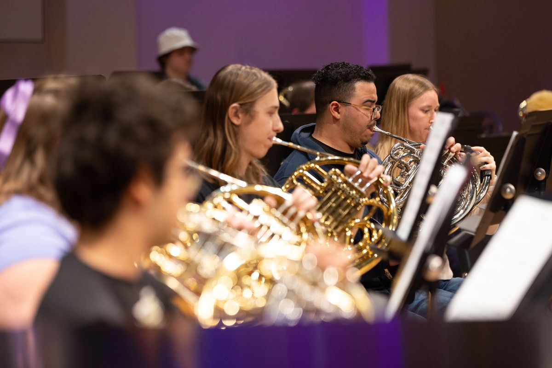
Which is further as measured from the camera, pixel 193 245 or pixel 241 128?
pixel 241 128

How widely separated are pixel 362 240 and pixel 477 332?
8.46ft

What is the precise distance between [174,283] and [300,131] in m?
3.34

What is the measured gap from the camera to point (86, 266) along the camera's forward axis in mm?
2193

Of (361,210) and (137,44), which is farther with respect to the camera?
(137,44)

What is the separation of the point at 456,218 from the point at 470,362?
3.45m

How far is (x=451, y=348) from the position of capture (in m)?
2.02

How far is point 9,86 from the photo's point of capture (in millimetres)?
5133

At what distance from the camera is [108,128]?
7.03 ft

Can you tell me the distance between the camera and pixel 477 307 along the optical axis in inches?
95.1

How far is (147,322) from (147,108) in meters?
0.35

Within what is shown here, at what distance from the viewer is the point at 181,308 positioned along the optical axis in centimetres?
251

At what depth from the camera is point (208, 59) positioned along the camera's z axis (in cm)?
1373

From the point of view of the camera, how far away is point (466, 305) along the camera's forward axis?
2402 mm

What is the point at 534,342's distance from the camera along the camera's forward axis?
2.05m

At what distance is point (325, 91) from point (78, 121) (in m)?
4.06

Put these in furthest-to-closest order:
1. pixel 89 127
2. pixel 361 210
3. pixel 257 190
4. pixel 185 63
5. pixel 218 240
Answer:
pixel 185 63, pixel 361 210, pixel 257 190, pixel 218 240, pixel 89 127

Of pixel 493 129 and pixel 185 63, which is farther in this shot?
pixel 493 129

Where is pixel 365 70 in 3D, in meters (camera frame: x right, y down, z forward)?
(0.40, -0.51, 6.19)

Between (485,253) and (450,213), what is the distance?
135 millimetres

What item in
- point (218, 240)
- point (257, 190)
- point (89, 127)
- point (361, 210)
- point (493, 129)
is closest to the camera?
point (89, 127)

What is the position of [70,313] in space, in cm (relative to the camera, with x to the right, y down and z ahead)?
(-32, 20, 216)

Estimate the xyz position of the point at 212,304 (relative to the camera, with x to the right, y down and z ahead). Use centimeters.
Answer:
(-11, 21, 237)
